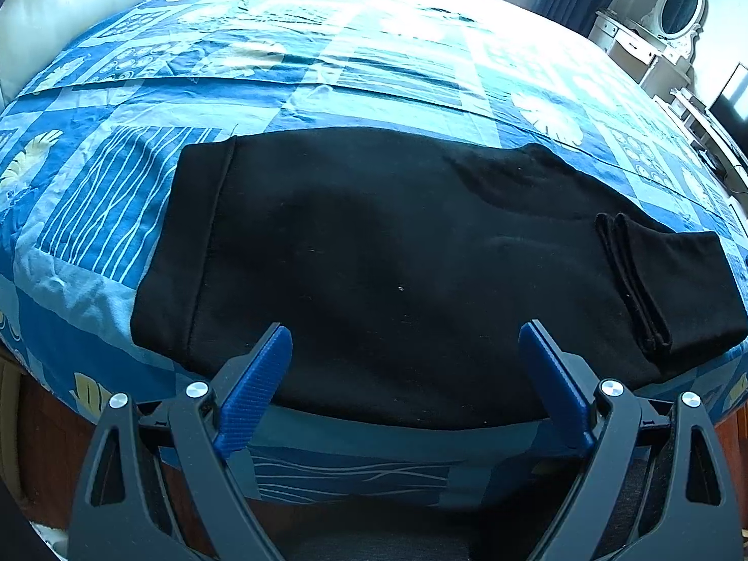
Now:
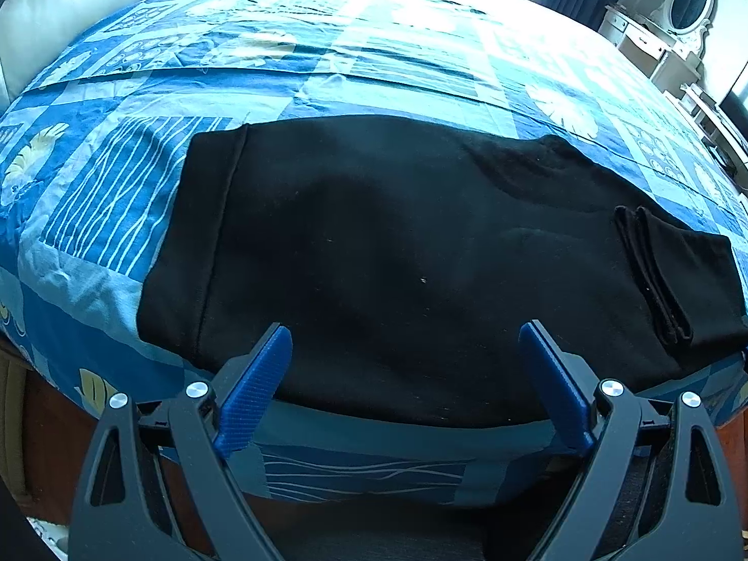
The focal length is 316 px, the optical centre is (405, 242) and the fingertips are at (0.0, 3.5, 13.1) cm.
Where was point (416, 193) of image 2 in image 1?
[398, 204]
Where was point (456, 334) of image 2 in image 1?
[441, 340]
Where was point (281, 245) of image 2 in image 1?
[268, 254]
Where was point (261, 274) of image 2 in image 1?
[250, 282]
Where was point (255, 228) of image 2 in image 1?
[243, 238]
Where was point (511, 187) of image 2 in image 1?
[494, 197]
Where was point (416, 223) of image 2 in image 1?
[399, 232]
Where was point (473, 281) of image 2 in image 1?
[456, 289]
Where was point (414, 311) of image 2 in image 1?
[399, 318]
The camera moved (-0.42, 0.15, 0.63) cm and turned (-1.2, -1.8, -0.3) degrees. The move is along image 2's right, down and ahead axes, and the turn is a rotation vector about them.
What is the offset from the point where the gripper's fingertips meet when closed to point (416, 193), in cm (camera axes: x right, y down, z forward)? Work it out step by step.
In image 1: (398, 204)
Lens distortion: small
Without the rotation = (398, 204) rotated by (1.2, 1.8, 0.3) degrees = (408, 197)
Disparity in x = 408 − 416 = -8 px, too small to triangulate
Depth ≈ 18.2 cm
Right of the camera = (x − centre x) × depth ÷ focal length = (416 − 405) × 18.2 ÷ 316 = 0.6 cm
Down from the camera = (y − centre y) × depth ÷ focal length = (193 − 242) × 18.2 ÷ 316 = -2.8 cm
Offset = (right, down, depth) − fingertips = (0.6, -2.8, 18.2) − (0.0, 3.5, 13.1) = (0.6, -6.3, 5.1) cm
Between the fingers? no
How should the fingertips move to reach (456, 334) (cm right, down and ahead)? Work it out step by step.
In image 1: (441, 340)
Lens distortion: small
Without the rotation = (441, 340) rotated by (1.2, 1.8, 0.3) degrees = (450, 333)
Disparity in x = 450 − 456 = -6 px, too small to triangulate
Depth ≈ 15.2 cm
Right of the camera ≈ 2.6 cm
Down from the camera ≈ 4.6 cm
Offset = (right, down, depth) − fingertips = (2.6, 4.6, 15.2) − (0.0, 3.5, 13.1) = (2.6, 1.1, 2.1) cm
Between the fingers? no
